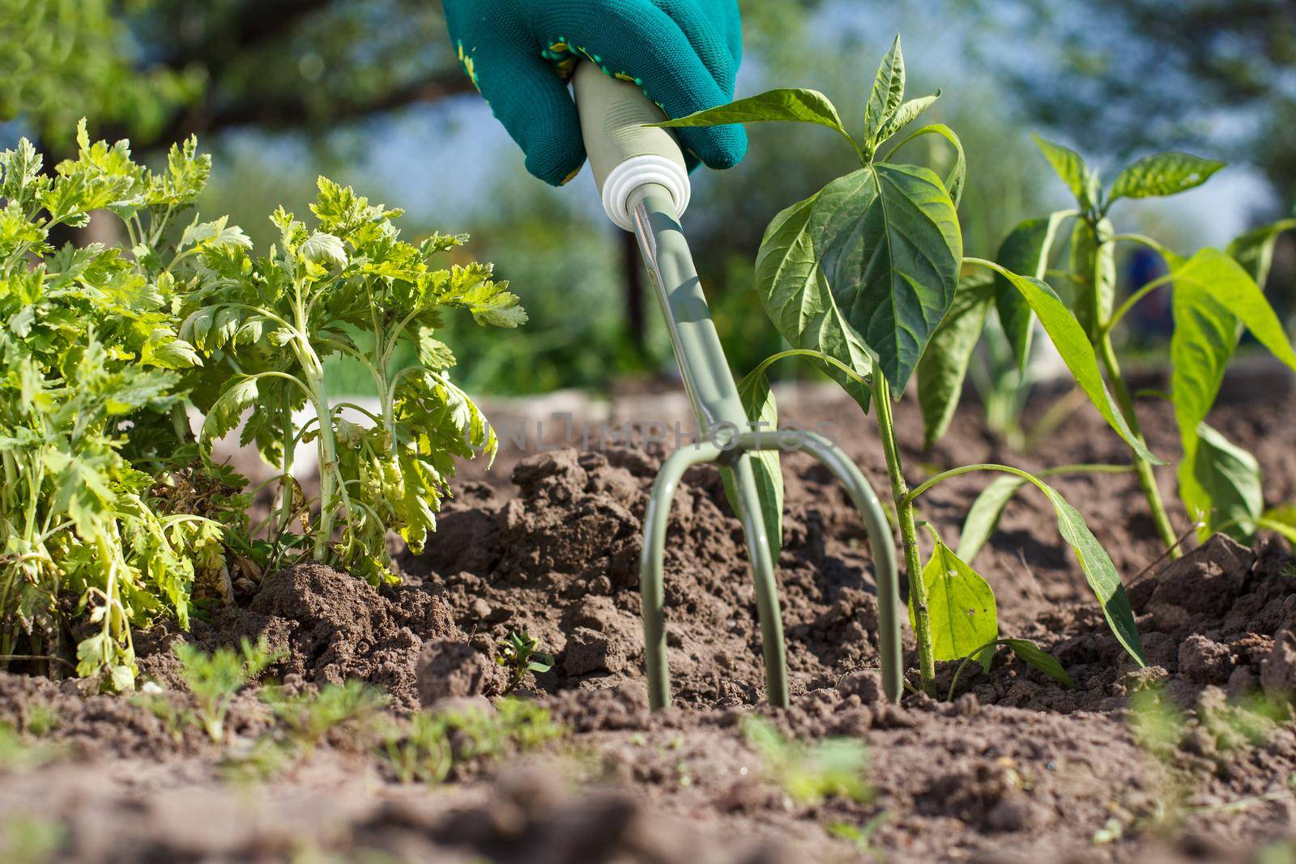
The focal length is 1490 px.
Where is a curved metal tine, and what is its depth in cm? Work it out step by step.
Location: (876, 540)
Edge pixels: (807, 432), (902, 691)
Size in the image = √((902 - 807)² + (691 - 432)²) = 276 px
Physical size ≈ 9.5 cm
Depth = focal length × physical size / size in the image = 1490 × 9.5 / 276 = 51.3 cm
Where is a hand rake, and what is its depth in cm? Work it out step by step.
Location: (709, 384)
Edge pixels: (590, 62), (787, 700)
Size in the image = √((787 - 590)² + (700 - 62)²) = 668 px
Physical size ≈ 24.5 cm
Depth = focal length × physical size / size in the image = 1490 × 24.5 / 668 = 54.6 cm
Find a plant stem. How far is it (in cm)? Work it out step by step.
Location: (906, 534)
Edge pixels: (875, 368), (932, 692)
Size in the image = √((932 - 875)² + (692 - 368)²) = 329 px
Physical size ≈ 12.7 cm
Depth = focal length × physical size / size in the image = 1490 × 12.7 / 329 = 57.5 cm
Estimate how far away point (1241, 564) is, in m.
0.644
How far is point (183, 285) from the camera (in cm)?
61.3
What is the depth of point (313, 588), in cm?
59.4
